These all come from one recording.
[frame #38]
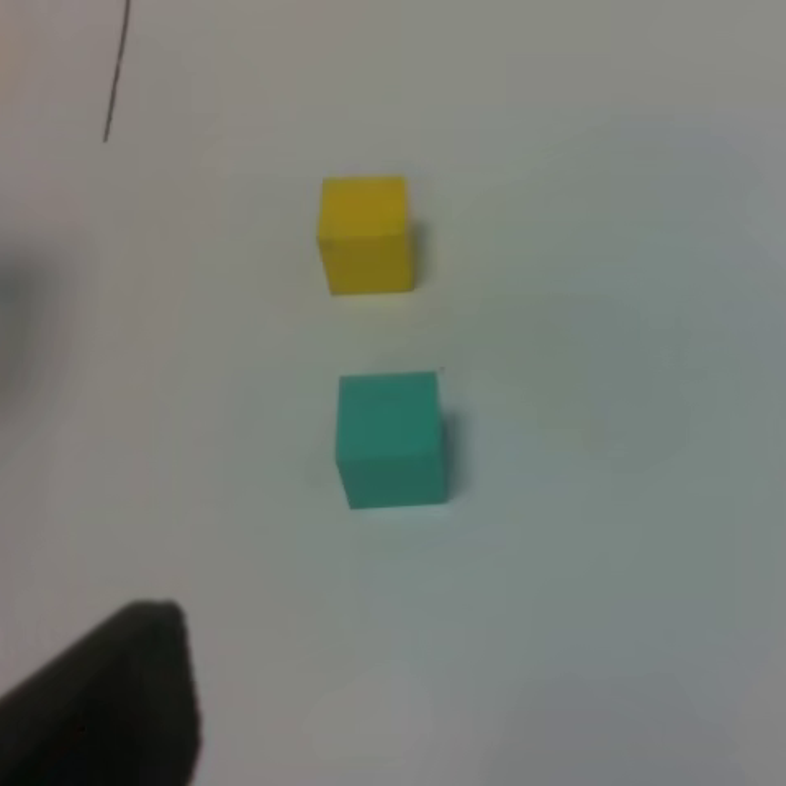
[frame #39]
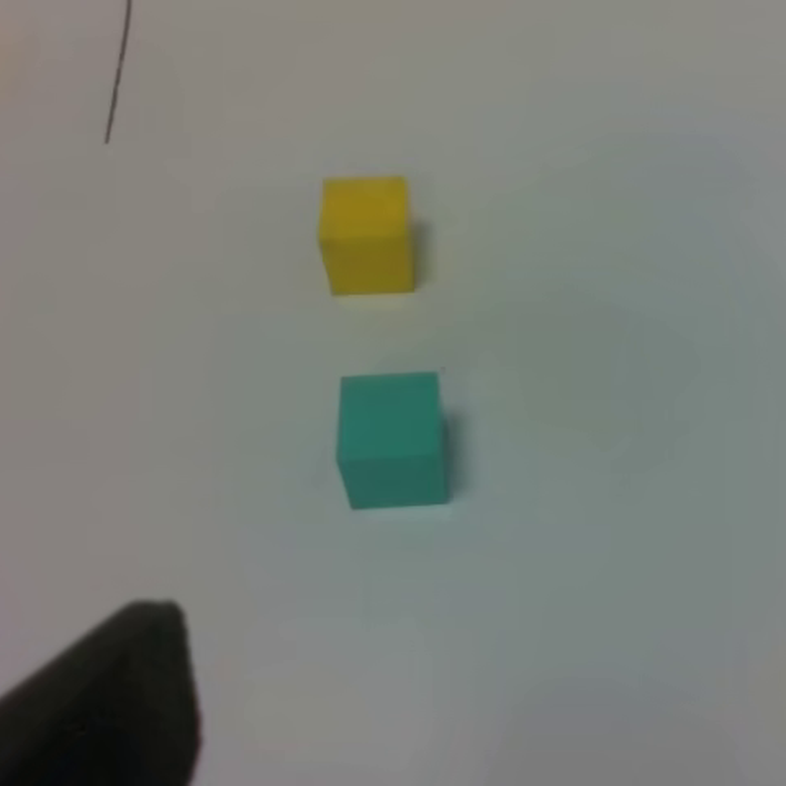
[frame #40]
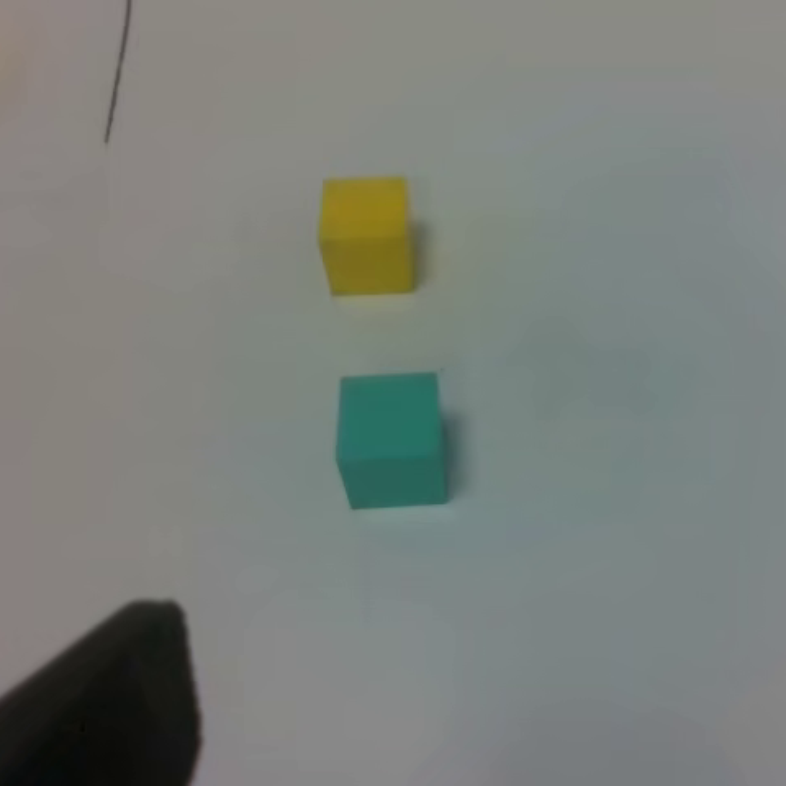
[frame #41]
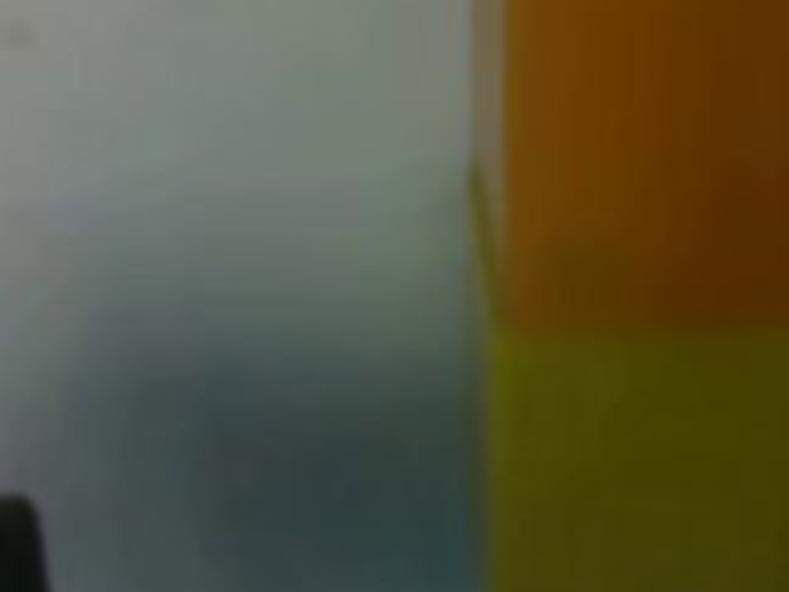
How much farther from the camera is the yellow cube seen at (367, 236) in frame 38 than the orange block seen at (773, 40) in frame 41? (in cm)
33.9 cm.

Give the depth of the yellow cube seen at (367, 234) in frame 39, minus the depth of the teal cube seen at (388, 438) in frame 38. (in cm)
7.4 cm.

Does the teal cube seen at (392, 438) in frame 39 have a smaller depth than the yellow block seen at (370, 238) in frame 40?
Yes.

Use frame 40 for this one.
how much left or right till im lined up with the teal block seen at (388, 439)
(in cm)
Left: 4.0 cm.

